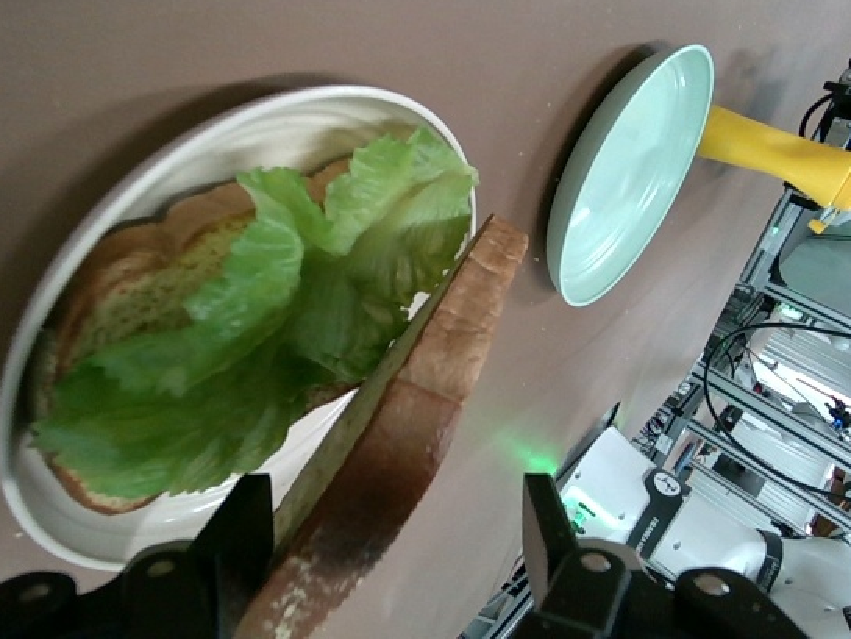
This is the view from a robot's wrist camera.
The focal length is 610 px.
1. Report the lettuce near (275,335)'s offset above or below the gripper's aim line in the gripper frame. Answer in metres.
up: 0.036 m
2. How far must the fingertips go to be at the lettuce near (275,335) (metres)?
around 0.073 m
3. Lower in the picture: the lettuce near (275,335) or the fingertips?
the fingertips
